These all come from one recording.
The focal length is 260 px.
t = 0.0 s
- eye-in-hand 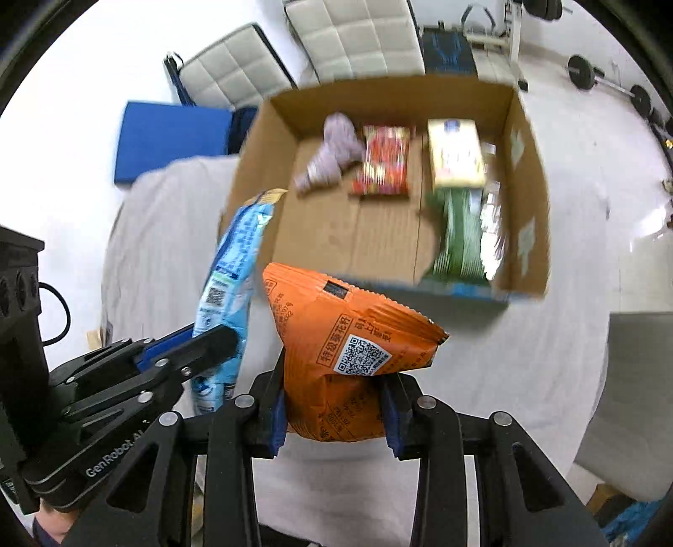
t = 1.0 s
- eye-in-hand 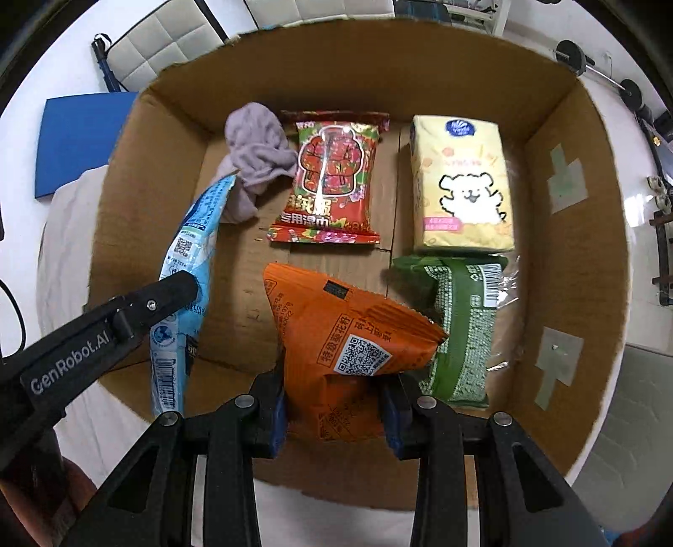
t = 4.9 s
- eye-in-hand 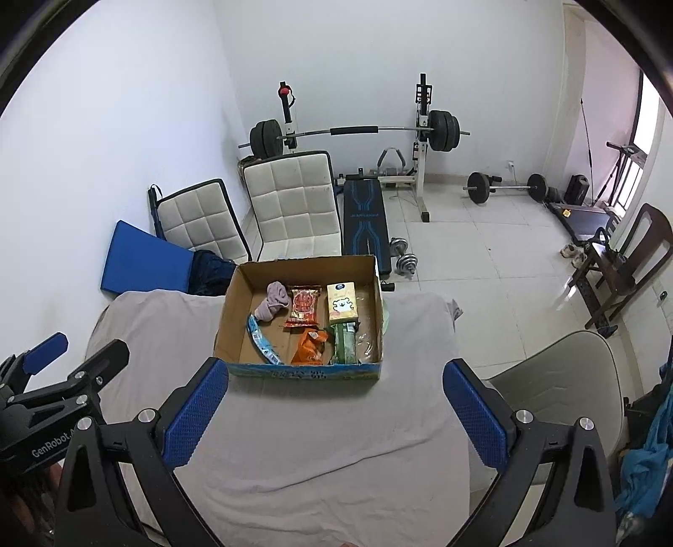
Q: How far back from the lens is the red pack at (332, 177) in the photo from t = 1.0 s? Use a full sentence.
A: The red pack at (332, 177) in the photo from t = 1.0 s has a depth from the camera of 6.1 inches.
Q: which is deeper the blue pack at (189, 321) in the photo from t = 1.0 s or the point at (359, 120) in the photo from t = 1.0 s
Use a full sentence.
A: Comparing the blue pack at (189, 321) in the photo from t = 1.0 s with the point at (359, 120) in the photo from t = 1.0 s, the object at greater depth is the point at (359, 120) in the photo from t = 1.0 s.
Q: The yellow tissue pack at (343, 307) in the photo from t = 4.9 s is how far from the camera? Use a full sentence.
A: The z-distance from the camera to the yellow tissue pack at (343, 307) in the photo from t = 4.9 s is 20.7 inches.
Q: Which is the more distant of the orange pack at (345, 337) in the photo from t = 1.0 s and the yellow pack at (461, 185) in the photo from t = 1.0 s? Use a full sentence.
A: Between the orange pack at (345, 337) in the photo from t = 1.0 s and the yellow pack at (461, 185) in the photo from t = 1.0 s, the greater distance from the camera belongs to the yellow pack.
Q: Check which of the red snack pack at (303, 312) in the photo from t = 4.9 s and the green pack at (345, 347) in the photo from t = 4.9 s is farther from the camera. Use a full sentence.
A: Out of the red snack pack at (303, 312) in the photo from t = 4.9 s and the green pack at (345, 347) in the photo from t = 4.9 s, the one further from the camera is the red snack pack.
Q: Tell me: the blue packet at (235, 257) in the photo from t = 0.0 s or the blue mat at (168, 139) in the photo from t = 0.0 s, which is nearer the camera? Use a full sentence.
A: Of the two, the blue packet at (235, 257) in the photo from t = 0.0 s and the blue mat at (168, 139) in the photo from t = 0.0 s, the one nearest the camera is the blue packet.
